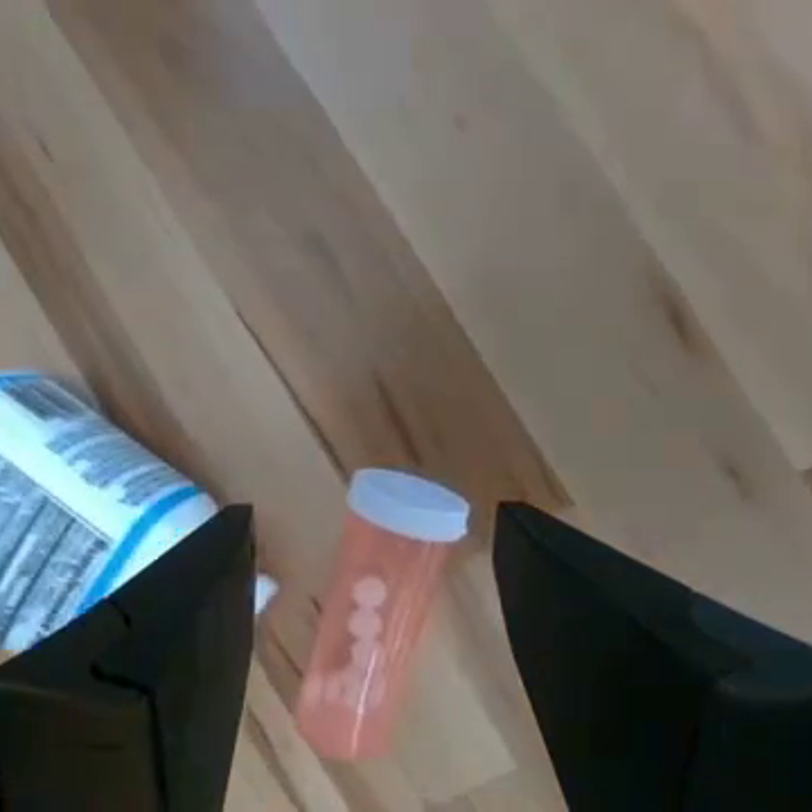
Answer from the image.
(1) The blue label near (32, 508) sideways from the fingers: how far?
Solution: left by 0.071 m
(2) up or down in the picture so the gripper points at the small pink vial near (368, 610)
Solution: down
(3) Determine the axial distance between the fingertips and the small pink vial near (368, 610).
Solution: 0.046 m
